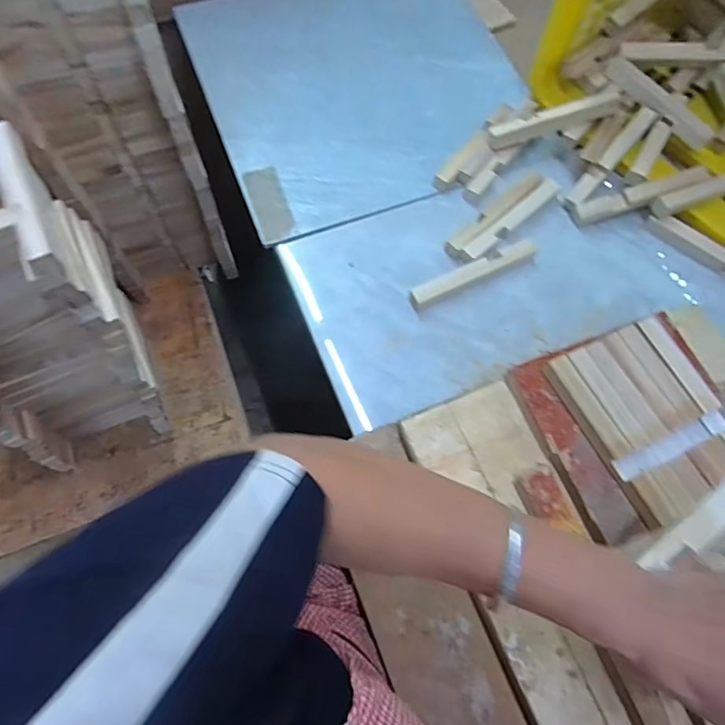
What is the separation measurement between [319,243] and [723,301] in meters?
0.442

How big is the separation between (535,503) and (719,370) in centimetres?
22.6

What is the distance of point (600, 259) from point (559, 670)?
16.24 inches

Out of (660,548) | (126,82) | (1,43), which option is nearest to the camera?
(660,548)

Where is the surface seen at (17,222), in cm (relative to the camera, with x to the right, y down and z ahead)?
(-26.1, -10.6, 36.4)

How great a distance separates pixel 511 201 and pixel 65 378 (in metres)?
0.547

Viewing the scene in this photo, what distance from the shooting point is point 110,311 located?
45.3 centimetres

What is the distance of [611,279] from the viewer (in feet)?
1.758

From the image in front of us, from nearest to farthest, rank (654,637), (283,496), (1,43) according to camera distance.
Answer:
(283,496) < (654,637) < (1,43)

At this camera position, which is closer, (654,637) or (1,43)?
(654,637)

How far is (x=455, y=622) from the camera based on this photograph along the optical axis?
1.280ft

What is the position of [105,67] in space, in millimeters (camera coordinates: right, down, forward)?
(-252, -290, 473)

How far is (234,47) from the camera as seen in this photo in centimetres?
63.3

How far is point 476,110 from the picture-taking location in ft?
1.968

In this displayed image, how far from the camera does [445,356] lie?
502 millimetres

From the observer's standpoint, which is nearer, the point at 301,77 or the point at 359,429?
the point at 359,429

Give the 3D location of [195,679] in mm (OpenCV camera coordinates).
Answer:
(-52, 98, 149)

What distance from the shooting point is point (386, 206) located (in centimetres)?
56.2

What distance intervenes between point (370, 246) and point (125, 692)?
0.471 meters

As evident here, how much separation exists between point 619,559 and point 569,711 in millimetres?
175

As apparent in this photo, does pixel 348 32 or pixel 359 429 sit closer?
pixel 359 429

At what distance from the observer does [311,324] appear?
50.7 centimetres

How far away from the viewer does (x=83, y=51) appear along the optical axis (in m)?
0.457
